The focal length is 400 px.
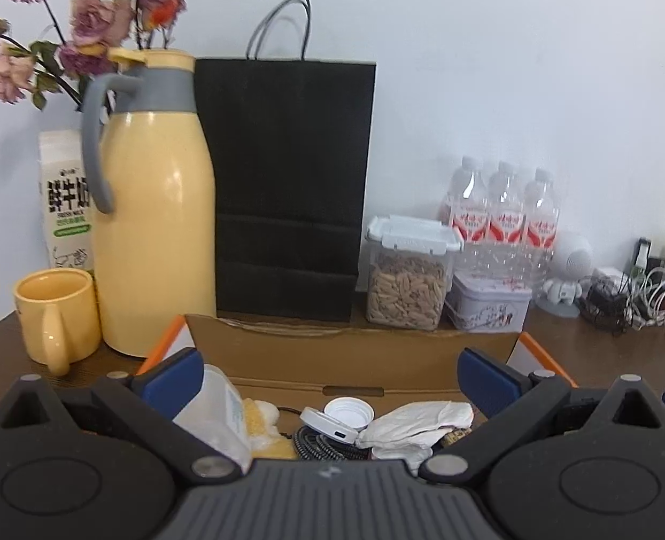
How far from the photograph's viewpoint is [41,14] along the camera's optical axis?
1.530 ft

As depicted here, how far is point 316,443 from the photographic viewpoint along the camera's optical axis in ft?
0.73

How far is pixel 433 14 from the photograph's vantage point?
49.8cm

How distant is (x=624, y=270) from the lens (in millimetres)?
635

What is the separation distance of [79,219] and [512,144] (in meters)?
0.64

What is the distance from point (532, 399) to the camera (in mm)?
82

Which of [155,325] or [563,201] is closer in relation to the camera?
[155,325]

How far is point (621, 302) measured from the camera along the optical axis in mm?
560

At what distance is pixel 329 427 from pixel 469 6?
1.974ft

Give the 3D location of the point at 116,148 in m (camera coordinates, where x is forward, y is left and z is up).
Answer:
(0.322, 0.202, 0.111)

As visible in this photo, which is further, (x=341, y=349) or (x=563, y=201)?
(x=563, y=201)

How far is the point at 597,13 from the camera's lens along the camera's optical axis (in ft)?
1.57

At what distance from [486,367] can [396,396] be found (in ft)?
0.88

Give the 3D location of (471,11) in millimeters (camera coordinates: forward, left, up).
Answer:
(494, -215, 395)

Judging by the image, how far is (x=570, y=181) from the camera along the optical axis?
0.58 meters

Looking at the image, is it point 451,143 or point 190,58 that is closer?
point 190,58

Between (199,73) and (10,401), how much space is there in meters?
0.47
